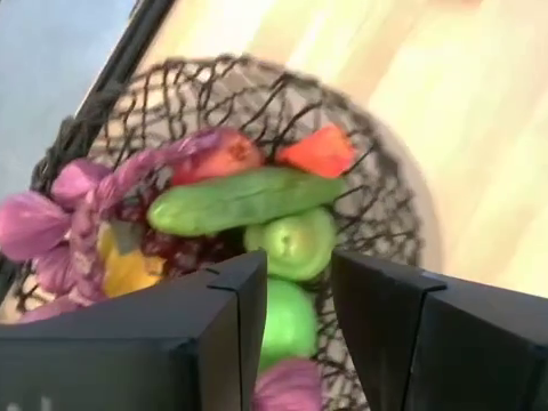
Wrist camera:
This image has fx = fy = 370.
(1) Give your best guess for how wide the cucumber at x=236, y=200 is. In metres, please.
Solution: Roughly 0.040 metres.
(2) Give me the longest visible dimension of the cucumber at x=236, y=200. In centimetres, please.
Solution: Roughly 15.2 centimetres.
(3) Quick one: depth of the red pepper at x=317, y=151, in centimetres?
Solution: Roughly 25.9 centimetres.
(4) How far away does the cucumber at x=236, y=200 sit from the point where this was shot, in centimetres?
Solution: Roughly 26.1 centimetres.
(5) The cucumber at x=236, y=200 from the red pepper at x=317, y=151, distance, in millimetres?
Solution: Roughly 66 millimetres.
